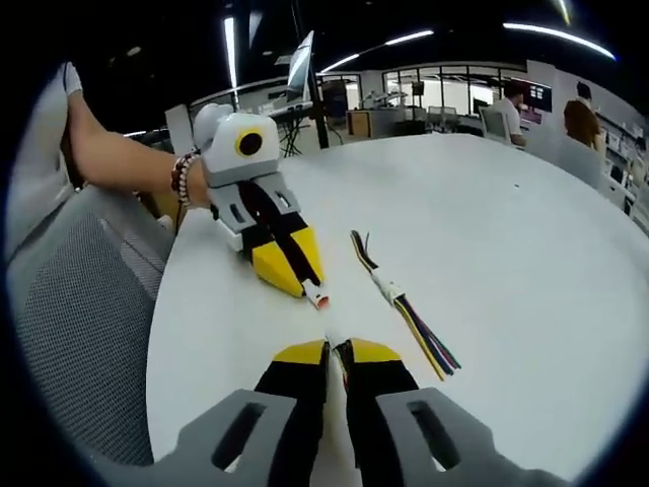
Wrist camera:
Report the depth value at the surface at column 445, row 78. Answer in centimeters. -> 346
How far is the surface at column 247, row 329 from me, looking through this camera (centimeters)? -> 15
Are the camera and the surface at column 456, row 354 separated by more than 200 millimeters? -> No.
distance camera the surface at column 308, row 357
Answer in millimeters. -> 89
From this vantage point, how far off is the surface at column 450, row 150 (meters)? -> 0.51
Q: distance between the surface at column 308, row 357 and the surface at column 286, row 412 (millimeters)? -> 40
